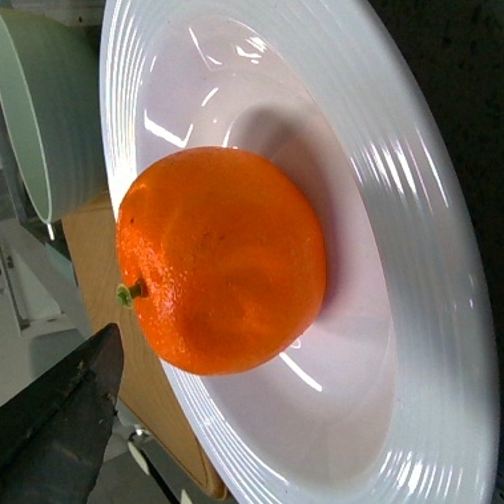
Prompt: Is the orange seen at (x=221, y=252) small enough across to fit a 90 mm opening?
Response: Yes.

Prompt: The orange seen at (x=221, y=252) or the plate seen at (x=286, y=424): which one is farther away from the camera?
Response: The plate.

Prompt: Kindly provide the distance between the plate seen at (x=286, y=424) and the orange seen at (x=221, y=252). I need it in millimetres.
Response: 84 mm.

